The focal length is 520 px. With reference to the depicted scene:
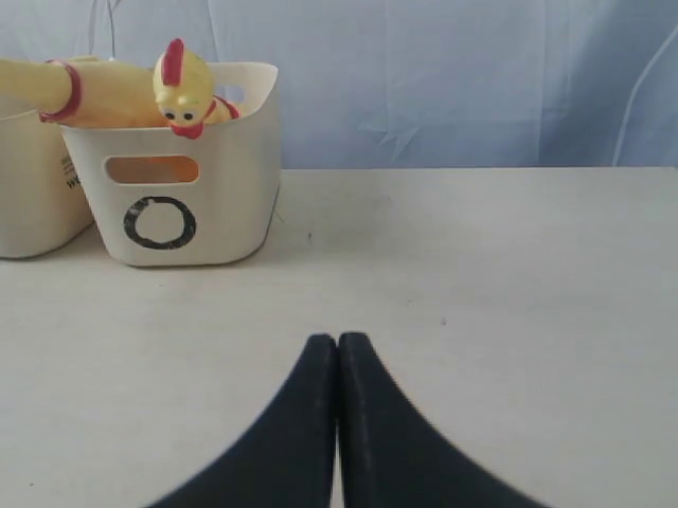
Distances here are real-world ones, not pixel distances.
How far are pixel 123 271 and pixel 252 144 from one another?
0.17 metres

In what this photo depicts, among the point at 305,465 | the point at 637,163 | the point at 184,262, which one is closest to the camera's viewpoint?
the point at 305,465

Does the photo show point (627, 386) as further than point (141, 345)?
No

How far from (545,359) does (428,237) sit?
18.7 centimetres

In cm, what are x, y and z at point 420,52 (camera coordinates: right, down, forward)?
(11.5, -25.4, 73.9)

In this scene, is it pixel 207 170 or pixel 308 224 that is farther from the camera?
pixel 308 224

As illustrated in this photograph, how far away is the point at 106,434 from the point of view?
1.108ft

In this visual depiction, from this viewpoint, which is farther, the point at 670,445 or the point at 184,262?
the point at 184,262

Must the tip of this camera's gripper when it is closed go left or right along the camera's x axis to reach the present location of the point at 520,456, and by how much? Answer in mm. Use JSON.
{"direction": "right", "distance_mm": 109}

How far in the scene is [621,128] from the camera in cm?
76.6

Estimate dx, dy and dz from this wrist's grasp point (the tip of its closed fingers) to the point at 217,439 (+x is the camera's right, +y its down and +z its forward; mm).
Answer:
(-75, 99, 210)

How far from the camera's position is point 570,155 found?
2.575 ft

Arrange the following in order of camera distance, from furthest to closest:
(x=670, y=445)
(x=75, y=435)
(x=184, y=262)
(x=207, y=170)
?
(x=184, y=262)
(x=207, y=170)
(x=75, y=435)
(x=670, y=445)

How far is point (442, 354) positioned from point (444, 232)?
0.18 metres

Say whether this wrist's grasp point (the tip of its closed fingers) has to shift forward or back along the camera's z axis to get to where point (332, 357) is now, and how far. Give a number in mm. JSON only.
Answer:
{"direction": "back", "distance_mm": 18}

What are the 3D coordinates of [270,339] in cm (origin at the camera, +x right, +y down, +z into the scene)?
(-5.3, 8.4, 40.9)

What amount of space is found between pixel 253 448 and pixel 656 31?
81.0 cm

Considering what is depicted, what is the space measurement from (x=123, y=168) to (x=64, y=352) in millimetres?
158

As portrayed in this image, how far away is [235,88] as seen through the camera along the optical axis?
2.214 feet

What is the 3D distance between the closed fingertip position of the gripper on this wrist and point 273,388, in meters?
0.26

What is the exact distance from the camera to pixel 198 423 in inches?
13.46

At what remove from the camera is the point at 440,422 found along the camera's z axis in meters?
0.34

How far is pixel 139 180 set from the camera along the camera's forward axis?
1.507 feet

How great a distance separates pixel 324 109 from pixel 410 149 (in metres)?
0.15

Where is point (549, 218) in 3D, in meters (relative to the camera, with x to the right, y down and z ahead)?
(0.226, -0.015, 0.561)

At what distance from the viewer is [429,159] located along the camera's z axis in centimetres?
81.7

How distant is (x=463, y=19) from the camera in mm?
710
